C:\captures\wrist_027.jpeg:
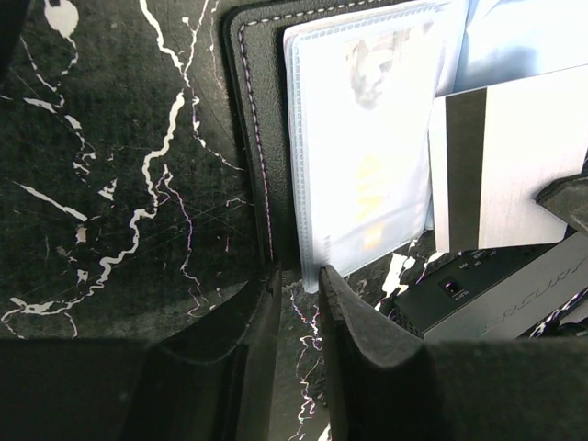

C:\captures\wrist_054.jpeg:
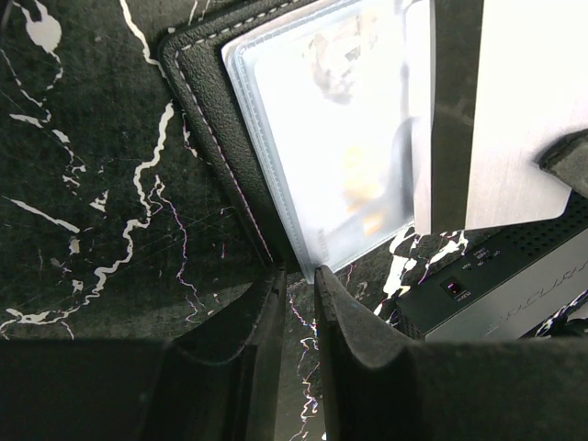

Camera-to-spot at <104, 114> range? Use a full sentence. The camera is separated from the spot at <104, 114> by 3.7in.
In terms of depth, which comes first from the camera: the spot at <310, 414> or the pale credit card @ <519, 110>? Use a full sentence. Between the spot at <310, 414> and the pale credit card @ <519, 110>, the one that comes first in depth is the pale credit card @ <519, 110>.
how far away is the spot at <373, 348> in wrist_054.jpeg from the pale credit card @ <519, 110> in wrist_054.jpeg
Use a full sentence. A straight line from the pale credit card @ <519, 110> in wrist_054.jpeg to the spot at <373, 348> in wrist_054.jpeg would be 3.5in long.
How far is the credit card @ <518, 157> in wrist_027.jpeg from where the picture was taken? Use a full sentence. The distance between the lens and the credit card @ <518, 157> in wrist_027.jpeg is 5.7in.
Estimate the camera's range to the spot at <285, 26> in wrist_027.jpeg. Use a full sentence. The depth of the spot at <285, 26> in wrist_027.jpeg is 3.8in.
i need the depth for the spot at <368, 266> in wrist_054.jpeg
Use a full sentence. The spot at <368, 266> in wrist_054.jpeg has a depth from the camera of 7.1in.
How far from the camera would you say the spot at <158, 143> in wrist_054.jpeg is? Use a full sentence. The spot at <158, 143> in wrist_054.jpeg lies at roughly 4.1in from the camera.
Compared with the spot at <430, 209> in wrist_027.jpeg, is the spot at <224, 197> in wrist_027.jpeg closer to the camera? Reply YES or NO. YES.
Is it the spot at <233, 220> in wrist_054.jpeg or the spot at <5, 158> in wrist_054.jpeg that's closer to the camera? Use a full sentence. Looking at the spot at <233, 220> in wrist_054.jpeg and the spot at <5, 158> in wrist_054.jpeg, the camera sits closer to the spot at <5, 158> in wrist_054.jpeg.
